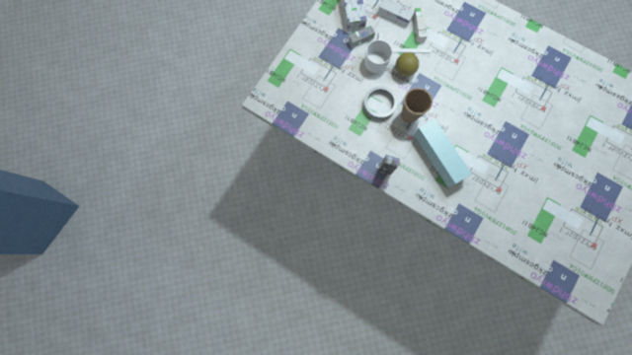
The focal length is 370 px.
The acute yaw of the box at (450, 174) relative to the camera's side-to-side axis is 61 deg.
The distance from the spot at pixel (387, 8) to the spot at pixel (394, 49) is 12.2 cm.
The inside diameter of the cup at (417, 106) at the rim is 6.6 cm.
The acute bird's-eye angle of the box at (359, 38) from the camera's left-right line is 26 deg.
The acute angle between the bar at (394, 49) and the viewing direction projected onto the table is 84 deg.
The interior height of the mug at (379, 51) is 5.3 cm.
